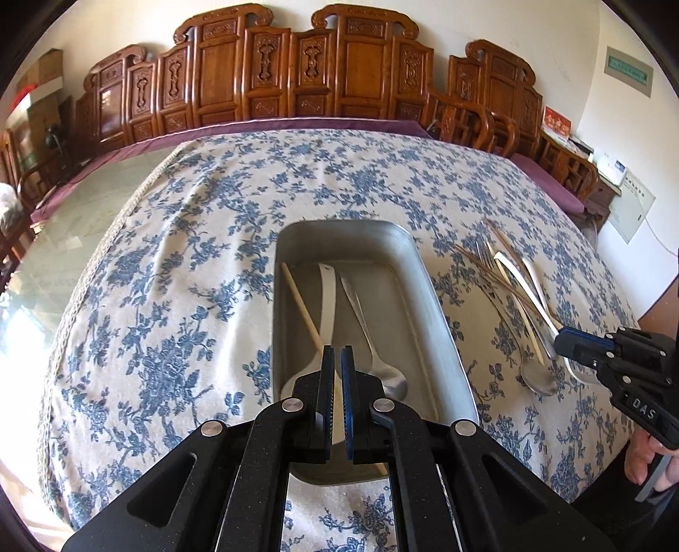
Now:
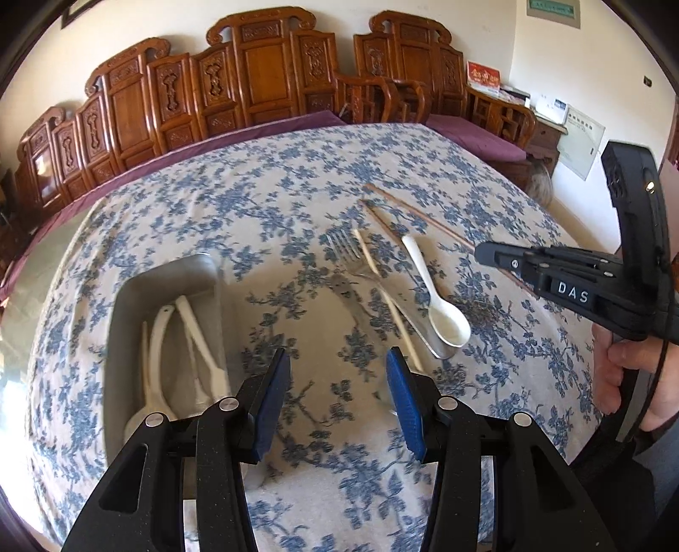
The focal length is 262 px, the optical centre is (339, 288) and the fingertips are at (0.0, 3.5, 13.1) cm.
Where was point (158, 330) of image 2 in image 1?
[326, 286]
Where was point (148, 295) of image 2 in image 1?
[300, 247]
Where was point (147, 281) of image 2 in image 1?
[311, 231]
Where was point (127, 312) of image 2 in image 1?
[281, 258]
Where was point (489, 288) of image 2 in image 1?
[575, 315]
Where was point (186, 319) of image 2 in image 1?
[343, 283]
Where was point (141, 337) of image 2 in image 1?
[290, 290]
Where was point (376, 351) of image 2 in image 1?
[516, 344]
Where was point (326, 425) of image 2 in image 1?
[487, 399]
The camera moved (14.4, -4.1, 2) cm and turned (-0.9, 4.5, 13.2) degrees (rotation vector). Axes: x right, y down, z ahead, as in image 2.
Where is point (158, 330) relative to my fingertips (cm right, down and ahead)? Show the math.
Match in image 1: (326, 286)
Lens distortion: too large to triangulate
Depth ≈ 20.5 cm
Right of the camera ≈ -17.3 cm
Down from the camera ≈ 3.9 cm
From the fingertips = (right, down, depth) − fingertips = (-17.3, 3.9, 20.5) − (0.0, 3.5, 13.1) = (-17.3, 0.4, 7.4) cm
If I closed now, would that point be between the fingertips? no
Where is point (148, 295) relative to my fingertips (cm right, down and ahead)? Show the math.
Match in image 1: (300, 247)
Lens distortion: too large to triangulate
Depth ≈ 22.6 cm
Right of the camera ≈ -20.4 cm
Down from the camera ≈ 0.7 cm
From the fingertips = (right, down, depth) − fingertips = (-20.4, 0.7, 22.6) − (0.0, 3.5, 13.1) = (-20.4, -2.8, 9.5) cm
If I closed now, would that point be between the fingertips? no
